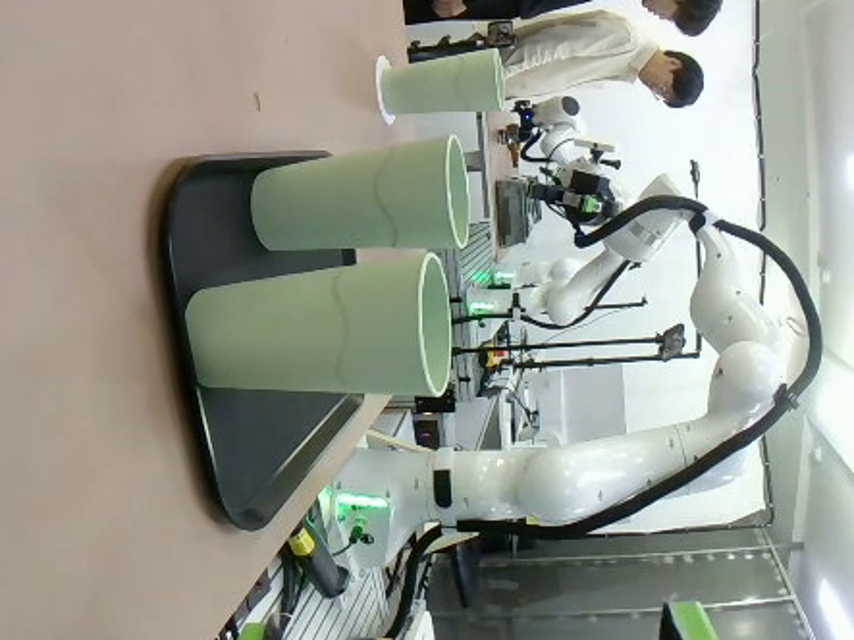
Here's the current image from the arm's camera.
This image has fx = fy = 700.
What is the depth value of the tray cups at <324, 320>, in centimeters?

The camera is separated from the tray cups at <324, 320> by 38.5 centimeters.

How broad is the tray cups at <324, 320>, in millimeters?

To grasp the tray cups at <324, 320>, the gripper must open about 72 millimeters.

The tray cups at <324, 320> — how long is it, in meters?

The longest side of the tray cups at <324, 320> is approximately 0.165 meters.

